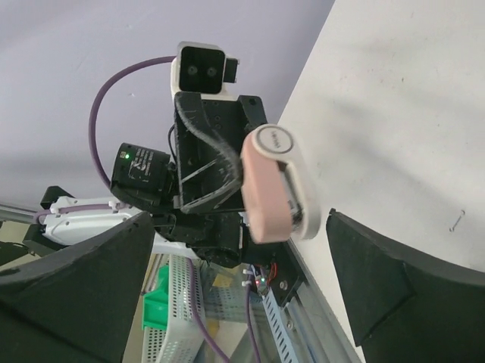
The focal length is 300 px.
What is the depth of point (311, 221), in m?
0.143
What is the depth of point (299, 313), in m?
0.408
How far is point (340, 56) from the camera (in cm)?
49.4
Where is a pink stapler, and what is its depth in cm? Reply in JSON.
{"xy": [280, 197], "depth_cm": 14.3}
